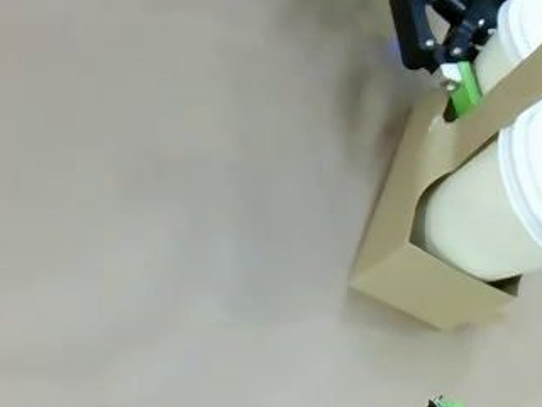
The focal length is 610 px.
Work out how far the spot at pixel column 105, row 70 is from the camera's viewpoint. Use cm.
About 43.9 centimeters.
Work out how far the spot at pixel column 439, row 50 is from the camera's viewpoint. Use cm.
About 38.7 centimeters.
Work out how far the spot at pixel column 329, row 340 is from the camera's viewpoint. Use cm.
About 40.3 centimeters.
Work out how far the spot at pixel column 200, row 11 is from the camera's viewpoint. Use cm.
About 48.5 centimeters.
Work out how far the spot at pixel column 112, row 87 is from the camera's viewpoint. Use cm.
About 43.5 centimeters.
Work out how far the spot at pixel column 466, row 311 is from the camera's viewpoint. Use cm.
About 38.5 centimeters.
